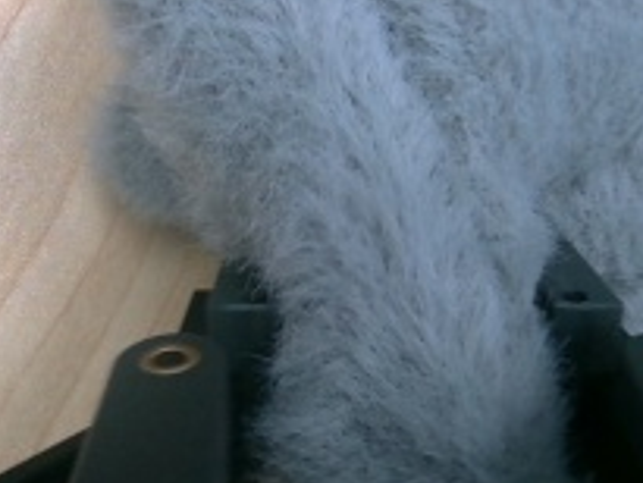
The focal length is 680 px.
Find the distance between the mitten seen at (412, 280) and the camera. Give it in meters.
I'd estimate 0.082 meters.
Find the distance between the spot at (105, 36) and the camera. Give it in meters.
I'd estimate 0.119 meters.
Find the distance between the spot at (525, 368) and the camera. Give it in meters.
I'd estimate 0.080 meters.
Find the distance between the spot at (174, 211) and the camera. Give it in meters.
I'd estimate 0.100 meters.
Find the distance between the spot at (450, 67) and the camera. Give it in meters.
I'd estimate 0.089 meters.
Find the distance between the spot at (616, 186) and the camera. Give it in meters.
I'd estimate 0.098 meters.
